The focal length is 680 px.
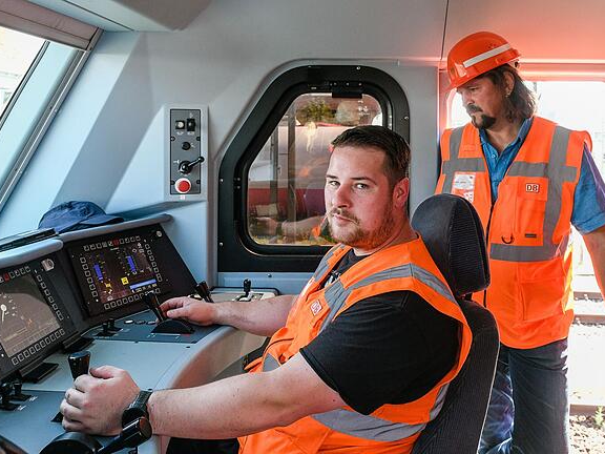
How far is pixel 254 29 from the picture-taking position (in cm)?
300

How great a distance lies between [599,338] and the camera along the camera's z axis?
13.2 ft

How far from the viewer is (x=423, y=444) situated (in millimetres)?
1448

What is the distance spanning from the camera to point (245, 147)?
10.2 feet

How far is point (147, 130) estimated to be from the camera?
10.0 feet

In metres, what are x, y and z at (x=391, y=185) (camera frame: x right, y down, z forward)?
(0.21, -0.10, 1.64)

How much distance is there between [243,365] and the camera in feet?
9.83

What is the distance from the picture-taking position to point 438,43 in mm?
2946

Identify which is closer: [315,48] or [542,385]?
[542,385]

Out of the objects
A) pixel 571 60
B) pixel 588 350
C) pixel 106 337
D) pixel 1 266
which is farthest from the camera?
pixel 588 350

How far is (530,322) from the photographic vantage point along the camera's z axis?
2318 millimetres

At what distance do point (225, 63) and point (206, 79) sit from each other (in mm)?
110

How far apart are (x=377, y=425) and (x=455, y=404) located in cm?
17

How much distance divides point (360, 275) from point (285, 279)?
5.44 ft

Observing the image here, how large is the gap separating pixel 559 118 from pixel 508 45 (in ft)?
2.46

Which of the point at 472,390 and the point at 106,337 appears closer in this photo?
the point at 472,390

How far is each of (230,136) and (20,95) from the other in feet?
3.00

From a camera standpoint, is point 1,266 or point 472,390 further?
point 1,266

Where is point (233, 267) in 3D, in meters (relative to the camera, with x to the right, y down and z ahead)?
(-0.32, 0.19, 3.19)

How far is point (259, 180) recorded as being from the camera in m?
3.20

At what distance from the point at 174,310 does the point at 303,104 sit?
1259 millimetres

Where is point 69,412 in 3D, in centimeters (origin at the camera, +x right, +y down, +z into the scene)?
(-49, 39, 143)

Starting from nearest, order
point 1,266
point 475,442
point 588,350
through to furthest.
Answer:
point 475,442 < point 1,266 < point 588,350
